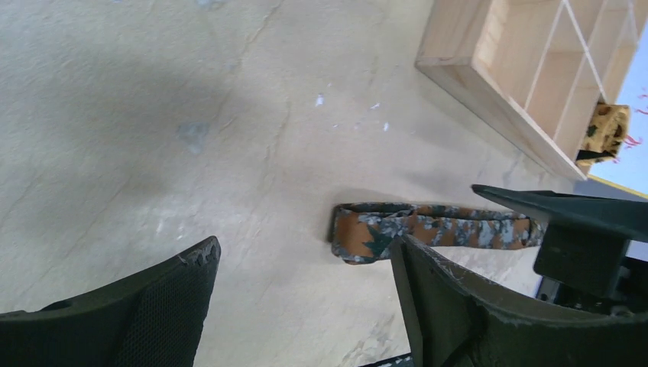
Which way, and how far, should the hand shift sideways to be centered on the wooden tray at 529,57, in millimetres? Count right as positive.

198

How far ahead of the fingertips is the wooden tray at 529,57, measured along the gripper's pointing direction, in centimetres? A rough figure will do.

22

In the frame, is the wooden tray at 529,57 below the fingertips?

no

